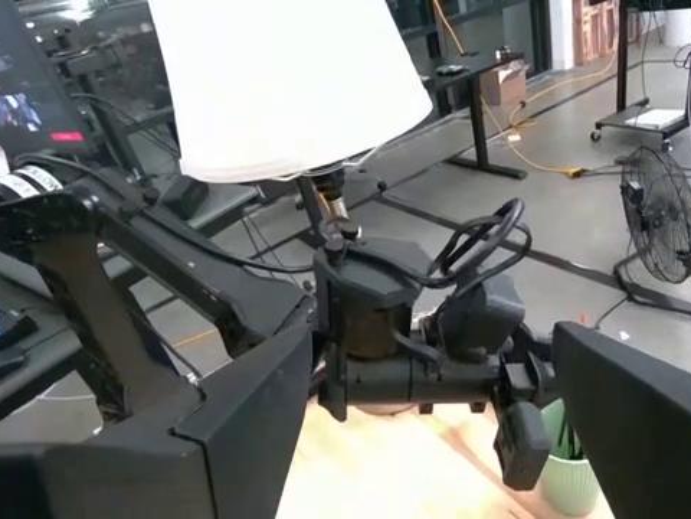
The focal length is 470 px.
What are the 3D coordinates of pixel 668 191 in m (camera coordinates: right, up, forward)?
(1.157, 0.246, 1.550)

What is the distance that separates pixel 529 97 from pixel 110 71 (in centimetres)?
419.9

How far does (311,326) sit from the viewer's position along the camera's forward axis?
36.4 cm

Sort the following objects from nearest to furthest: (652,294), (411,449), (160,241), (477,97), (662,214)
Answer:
(160,241), (411,449), (662,214), (652,294), (477,97)

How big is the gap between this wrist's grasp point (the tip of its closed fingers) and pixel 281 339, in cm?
3.7

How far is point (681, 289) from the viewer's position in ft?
5.737

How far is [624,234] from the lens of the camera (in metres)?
2.191

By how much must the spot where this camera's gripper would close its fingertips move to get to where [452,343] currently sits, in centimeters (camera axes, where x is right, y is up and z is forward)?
(5.6, -4.3, 22.9)

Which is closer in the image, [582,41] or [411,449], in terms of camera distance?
[411,449]

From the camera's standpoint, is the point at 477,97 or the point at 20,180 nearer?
the point at 20,180

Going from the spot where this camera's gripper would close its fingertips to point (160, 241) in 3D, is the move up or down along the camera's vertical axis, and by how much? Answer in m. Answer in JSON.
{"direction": "up", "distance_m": 0.032}

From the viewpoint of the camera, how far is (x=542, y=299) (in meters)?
1.972

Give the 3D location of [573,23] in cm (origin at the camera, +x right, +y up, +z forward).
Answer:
(244.2, 252.8, 474.3)

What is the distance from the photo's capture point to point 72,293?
0.454 metres

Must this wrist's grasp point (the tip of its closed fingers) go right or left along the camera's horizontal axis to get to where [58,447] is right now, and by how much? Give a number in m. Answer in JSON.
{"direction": "left", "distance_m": 0.045}

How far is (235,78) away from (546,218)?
2445 millimetres

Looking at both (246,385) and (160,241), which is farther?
(160,241)

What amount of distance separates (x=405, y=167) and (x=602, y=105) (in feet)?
5.954

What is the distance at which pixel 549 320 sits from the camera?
1847 mm

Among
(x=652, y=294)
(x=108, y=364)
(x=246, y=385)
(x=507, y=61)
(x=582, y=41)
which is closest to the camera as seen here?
(x=246, y=385)

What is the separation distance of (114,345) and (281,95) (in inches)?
12.13

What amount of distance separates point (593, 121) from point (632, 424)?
4122 mm

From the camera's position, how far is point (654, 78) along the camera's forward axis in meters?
3.546

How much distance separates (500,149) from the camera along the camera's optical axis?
3.536 m

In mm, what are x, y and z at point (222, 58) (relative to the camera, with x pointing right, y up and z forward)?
(-101, 166, 399)

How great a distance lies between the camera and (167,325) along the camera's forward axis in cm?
254.2

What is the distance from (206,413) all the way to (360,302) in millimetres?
230
